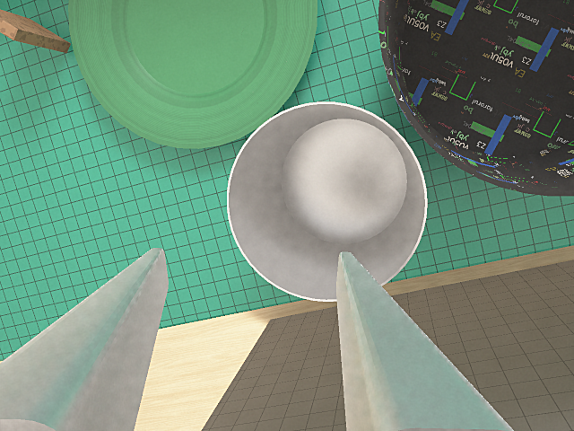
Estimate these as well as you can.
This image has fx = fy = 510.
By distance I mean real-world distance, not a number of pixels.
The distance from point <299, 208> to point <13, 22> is 0.22 m.
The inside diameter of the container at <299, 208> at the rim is 0.09 m.
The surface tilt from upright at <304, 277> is 1 degree.
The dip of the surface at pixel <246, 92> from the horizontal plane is 21 degrees.
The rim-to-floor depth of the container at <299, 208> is 0.11 m.
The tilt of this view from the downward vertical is 14 degrees.
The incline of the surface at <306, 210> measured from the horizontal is 0 degrees.
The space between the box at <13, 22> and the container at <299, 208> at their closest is 0.18 m.
